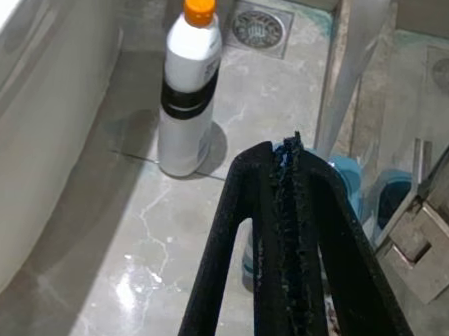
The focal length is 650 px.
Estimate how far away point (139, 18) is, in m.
1.003
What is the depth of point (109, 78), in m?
0.937
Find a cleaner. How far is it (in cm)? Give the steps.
Pixel: (187, 87)
Opposite edges: (162, 80), (216, 86)
Size in pixels = √((216 - 162)² + (86 - 80)²) = 54 px
Real size ≈ 6.1 cm
Distance = focal length · real size / size in pixels = 650 · 6.1 / 54 = 73.4 cm
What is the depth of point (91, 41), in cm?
79.3
